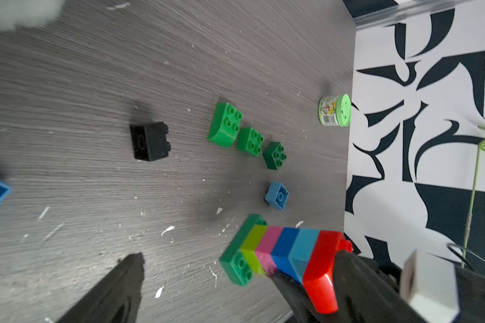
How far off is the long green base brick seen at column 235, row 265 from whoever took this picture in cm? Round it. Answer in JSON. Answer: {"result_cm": 23}
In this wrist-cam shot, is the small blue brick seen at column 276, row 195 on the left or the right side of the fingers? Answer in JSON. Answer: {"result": "right"}
